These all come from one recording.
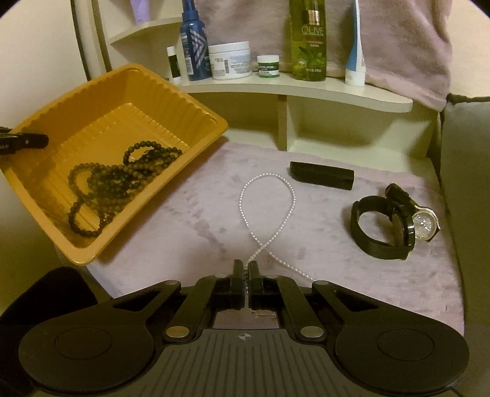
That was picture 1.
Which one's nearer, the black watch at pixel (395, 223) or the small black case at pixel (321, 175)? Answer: the black watch
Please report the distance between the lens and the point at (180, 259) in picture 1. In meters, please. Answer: 0.196 m
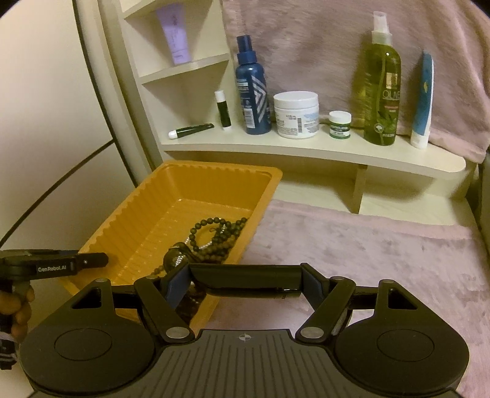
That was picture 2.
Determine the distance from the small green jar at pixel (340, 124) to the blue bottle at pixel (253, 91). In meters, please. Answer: 0.127 m
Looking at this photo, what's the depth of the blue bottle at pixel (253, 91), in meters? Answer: 0.287 m
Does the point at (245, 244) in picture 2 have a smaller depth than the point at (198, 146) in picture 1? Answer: yes
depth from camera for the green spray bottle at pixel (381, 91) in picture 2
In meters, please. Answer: 0.214 m
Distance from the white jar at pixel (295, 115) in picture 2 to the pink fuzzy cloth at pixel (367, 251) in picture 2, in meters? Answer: 0.197 m
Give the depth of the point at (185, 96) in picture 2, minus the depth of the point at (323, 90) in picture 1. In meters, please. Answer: 0.172 m
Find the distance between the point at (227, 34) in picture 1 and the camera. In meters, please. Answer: 0.288 m
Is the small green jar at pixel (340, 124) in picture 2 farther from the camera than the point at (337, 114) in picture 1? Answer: no
